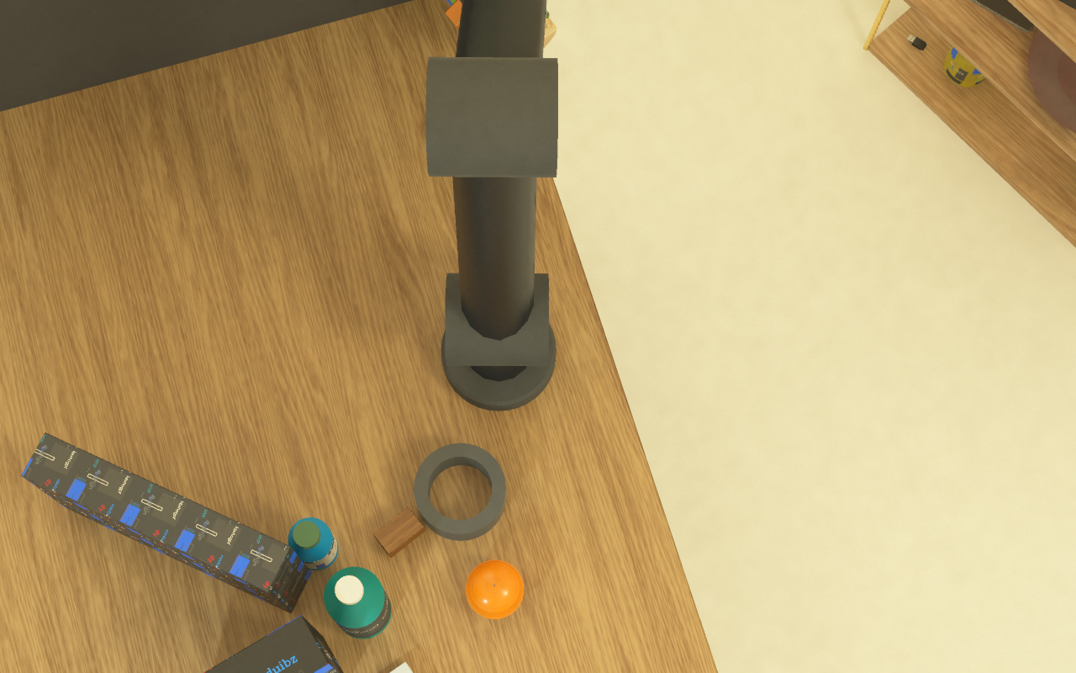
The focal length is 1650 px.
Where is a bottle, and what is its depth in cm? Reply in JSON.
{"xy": [313, 543], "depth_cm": 186.3}
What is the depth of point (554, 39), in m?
3.083
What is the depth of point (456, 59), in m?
1.479
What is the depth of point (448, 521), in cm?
193.3
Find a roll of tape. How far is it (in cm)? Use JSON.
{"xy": [449, 460], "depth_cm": 196.4}
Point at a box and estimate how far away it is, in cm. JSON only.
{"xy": [168, 522], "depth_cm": 178.3}
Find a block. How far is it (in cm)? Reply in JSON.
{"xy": [399, 532], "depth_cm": 194.6}
